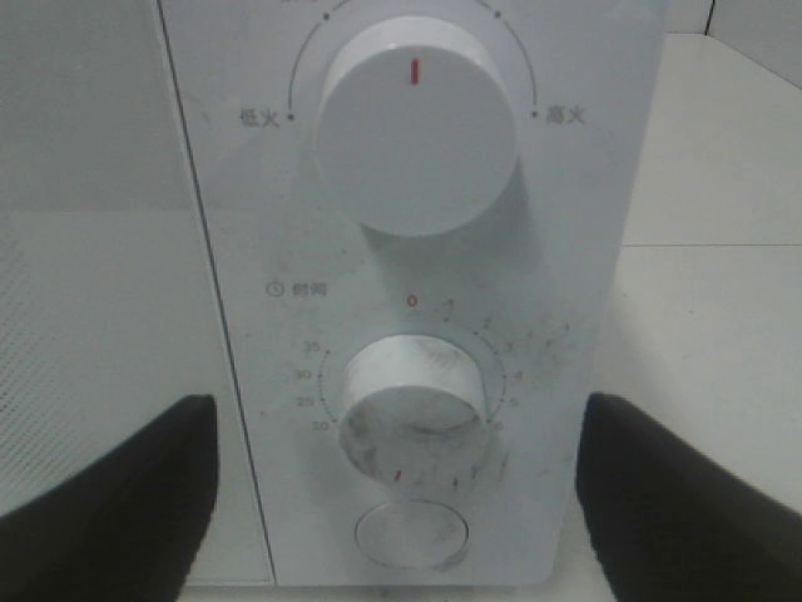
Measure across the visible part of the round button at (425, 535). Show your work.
Real span ≈ 3.6 cm
Edge pixels: (355, 535), (466, 535)
Span in pixels = 466 - 355 = 111 px
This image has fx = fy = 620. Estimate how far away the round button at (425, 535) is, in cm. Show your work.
Depth = focal length · real span / span in pixels = 620 · 3.6 / 111 = 20.1 cm
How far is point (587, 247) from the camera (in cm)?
14.3
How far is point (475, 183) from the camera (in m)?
0.117
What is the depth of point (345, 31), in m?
0.118
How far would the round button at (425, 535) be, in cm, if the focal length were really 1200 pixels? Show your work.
Depth = focal length · real span / span in pixels = 1200 · 3.6 / 111 = 38.9 cm
